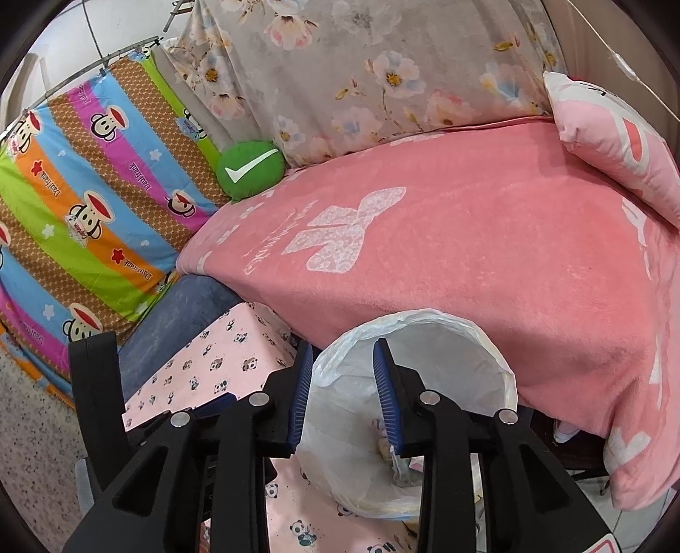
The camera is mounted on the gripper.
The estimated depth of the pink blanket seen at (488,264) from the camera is 0.30 meters.
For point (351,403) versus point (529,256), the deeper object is point (351,403).
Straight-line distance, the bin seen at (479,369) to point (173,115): 1.45 meters.
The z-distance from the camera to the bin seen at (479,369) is 0.28 meters.
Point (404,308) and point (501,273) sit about 0.13 meters from each other.
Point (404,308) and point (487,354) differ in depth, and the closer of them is point (487,354).
